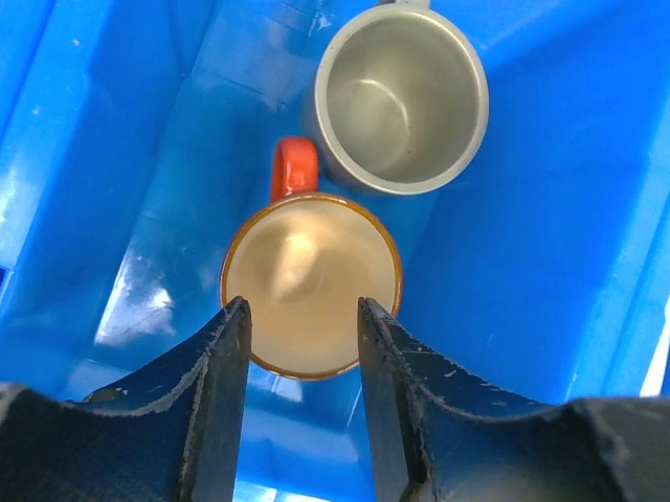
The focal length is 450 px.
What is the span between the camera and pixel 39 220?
86mm

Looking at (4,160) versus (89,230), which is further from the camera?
(89,230)

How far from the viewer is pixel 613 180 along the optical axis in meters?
0.131

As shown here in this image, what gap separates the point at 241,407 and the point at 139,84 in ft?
0.313

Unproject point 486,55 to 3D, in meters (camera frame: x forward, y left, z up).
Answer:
(0.224, -0.073, 0.095)

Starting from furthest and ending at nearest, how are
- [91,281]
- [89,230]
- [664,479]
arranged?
[91,281], [89,230], [664,479]

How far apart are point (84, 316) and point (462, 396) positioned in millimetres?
141

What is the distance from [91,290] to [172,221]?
0.048 m

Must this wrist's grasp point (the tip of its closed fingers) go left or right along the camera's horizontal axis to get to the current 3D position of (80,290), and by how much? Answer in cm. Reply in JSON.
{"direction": "left", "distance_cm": 7.1}

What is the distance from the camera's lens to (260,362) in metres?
0.151

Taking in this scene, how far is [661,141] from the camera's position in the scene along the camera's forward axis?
12.4 centimetres

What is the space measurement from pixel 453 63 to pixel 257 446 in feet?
0.556

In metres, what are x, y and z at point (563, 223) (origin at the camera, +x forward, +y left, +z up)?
(0.143, -0.070, 0.008)

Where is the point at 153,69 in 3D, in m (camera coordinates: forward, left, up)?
(0.137, 0.057, 0.057)

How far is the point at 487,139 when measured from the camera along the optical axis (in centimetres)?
20.0

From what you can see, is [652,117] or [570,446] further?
[652,117]

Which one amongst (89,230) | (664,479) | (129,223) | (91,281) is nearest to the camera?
(664,479)

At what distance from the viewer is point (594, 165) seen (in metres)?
0.139

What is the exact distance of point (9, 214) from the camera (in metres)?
0.083

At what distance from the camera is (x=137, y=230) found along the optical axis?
0.190 m

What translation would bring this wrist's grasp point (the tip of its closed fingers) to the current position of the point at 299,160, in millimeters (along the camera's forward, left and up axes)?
(11, 2, 51)

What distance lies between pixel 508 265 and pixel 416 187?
4.1 cm

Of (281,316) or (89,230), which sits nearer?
(89,230)

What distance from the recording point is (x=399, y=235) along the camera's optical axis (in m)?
0.224

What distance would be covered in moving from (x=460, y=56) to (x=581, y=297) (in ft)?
0.322

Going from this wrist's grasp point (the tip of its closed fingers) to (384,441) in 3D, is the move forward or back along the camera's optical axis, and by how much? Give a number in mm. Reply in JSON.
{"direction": "back", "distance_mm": 53}

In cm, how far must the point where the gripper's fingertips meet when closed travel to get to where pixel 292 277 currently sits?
2.0
